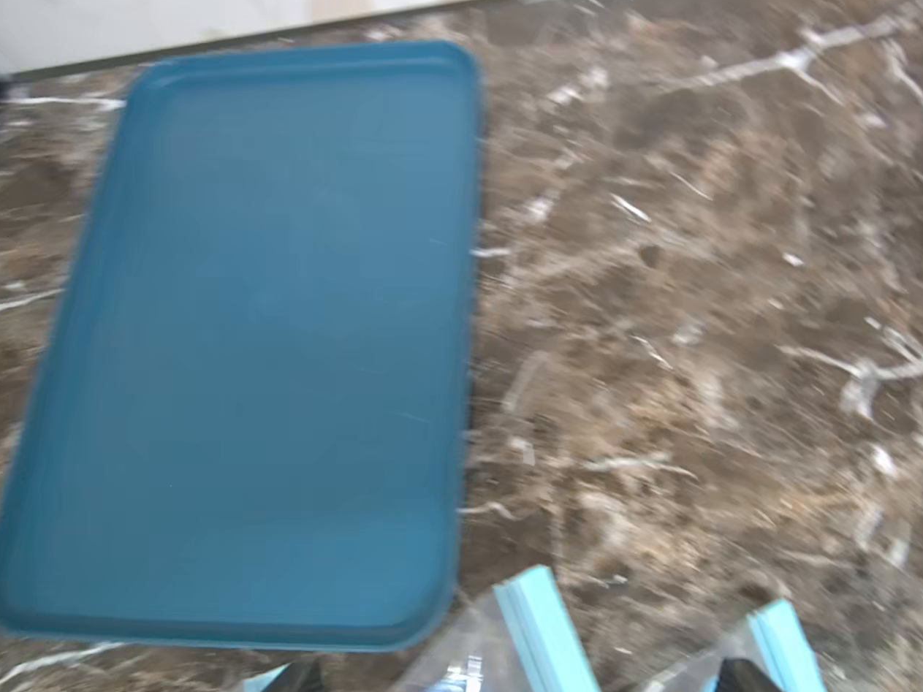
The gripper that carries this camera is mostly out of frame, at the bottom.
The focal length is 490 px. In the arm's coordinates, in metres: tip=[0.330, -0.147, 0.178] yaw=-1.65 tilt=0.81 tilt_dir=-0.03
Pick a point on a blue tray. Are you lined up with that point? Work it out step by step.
Blue tray: pixel (246, 337)
Spot straight below the gripper: (536, 631)
Offset right in the picture ≈ -0.180 m
Offset up in the picture ≈ 0.163 m
Picture right, in the arm's axes = (cos(yaw), sin(yaw)) = (cos(-1.65), sin(-1.65)) = (-0.079, -0.997)
Picture up, in the arm's axes = (-sin(yaw), cos(yaw)) = (0.997, -0.079)
Move = offset right · picture right + offset up · picture up = -0.180 · (-0.079, -0.997) + 0.163 · (0.997, -0.079) = (0.177, 0.167) m
New position = tip + move = (0.330, -0.147) + (0.177, 0.167) = (0.507, 0.020) m
Distance to move = √(0.177² + 0.167²) = 0.243 m
Lined up (within 0.02 m)? 0.243 ≥ 0.02, so no
